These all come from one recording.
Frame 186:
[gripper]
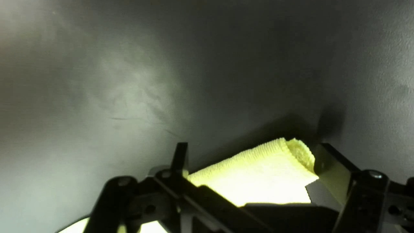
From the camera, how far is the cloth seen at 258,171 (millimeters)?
188

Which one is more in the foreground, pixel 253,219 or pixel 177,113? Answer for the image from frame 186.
pixel 253,219

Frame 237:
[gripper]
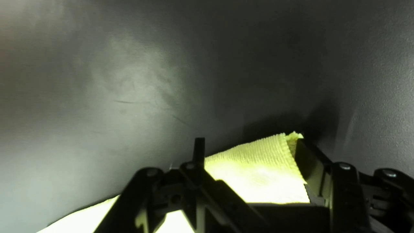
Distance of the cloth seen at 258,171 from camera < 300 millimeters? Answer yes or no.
yes

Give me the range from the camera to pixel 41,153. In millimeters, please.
285

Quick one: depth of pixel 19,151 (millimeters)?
298

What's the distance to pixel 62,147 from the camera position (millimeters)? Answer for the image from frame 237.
270

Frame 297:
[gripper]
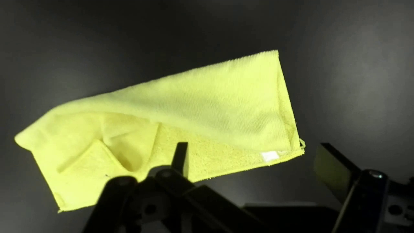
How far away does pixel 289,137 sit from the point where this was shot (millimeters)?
311

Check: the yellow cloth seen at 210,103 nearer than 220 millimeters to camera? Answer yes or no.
no

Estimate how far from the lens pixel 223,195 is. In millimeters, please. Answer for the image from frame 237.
92

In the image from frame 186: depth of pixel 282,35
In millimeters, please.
163

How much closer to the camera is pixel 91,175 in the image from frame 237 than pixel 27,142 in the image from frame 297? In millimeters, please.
54

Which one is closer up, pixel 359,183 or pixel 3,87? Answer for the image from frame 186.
pixel 359,183

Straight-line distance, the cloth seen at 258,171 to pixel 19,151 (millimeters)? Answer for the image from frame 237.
299

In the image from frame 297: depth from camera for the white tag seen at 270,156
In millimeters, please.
323

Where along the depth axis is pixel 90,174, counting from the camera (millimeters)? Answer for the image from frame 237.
268

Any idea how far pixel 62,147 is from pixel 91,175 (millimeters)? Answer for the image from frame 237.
47

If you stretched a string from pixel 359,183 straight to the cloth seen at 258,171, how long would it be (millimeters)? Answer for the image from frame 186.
89

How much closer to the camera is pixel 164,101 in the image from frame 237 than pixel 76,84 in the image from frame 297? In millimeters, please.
110

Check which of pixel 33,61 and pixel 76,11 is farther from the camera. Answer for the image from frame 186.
pixel 33,61

